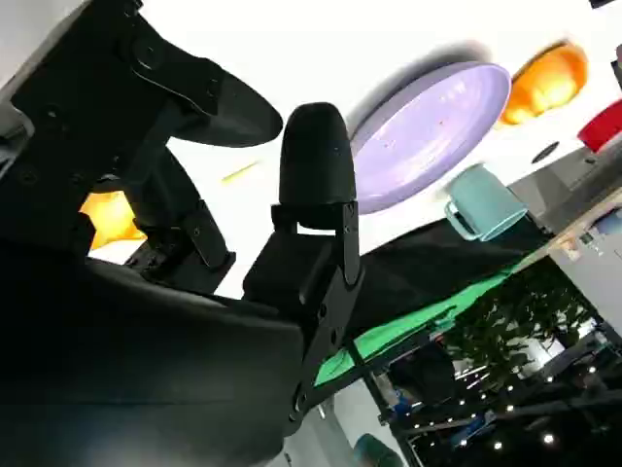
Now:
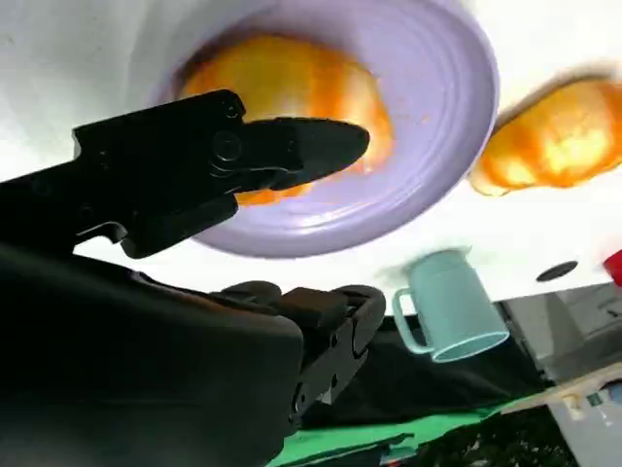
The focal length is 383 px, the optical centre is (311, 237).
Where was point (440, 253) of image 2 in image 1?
[467, 171]
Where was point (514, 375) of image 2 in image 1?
[522, 237]
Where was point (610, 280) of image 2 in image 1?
[583, 145]
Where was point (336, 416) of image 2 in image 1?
[400, 309]
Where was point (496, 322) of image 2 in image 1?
[516, 203]
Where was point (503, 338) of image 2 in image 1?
[523, 213]
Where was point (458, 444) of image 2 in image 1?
[479, 311]
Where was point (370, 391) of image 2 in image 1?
[418, 283]
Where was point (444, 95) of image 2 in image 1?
[476, 90]
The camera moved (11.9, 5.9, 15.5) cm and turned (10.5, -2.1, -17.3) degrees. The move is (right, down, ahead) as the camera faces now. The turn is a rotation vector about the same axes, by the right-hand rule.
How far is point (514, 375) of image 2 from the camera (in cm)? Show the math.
Same point in image 1: (522, 237)
Lens distortion: small
With the camera's turn undone = (522, 237) rotated by (-10.5, 2.1, 17.3) degrees = (527, 377)
Shift in x = 527 - 514 = 13 px
Pixels from centre = 527 - 311 = 216 px
Depth = (focal length · move right - pixels from centre · move ahead) / shift = (383 · 11.9 - 216 · 15.5) / 13 = (4557.7 - 3348) / 13 = 1209.7 / 13 = 93.1 cm
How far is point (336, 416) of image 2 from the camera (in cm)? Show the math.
Same point in image 1: (400, 309)
Lens distortion: small
With the camera's turn undone = (400, 309) rotated by (-10.5, 2.1, 17.3) degrees = (382, 413)
Shift in x = 382 - 336 = 46 px
Pixels from centre = 382 - 311 = 71 px
Depth = (focal length · move right - pixels from centre · move ahead) / shift = (383 · 11.9 - 71 · 15.5) / 46 = (4557.7 - 1100.5) / 46 = 3457.2 / 46 = 75.2 cm
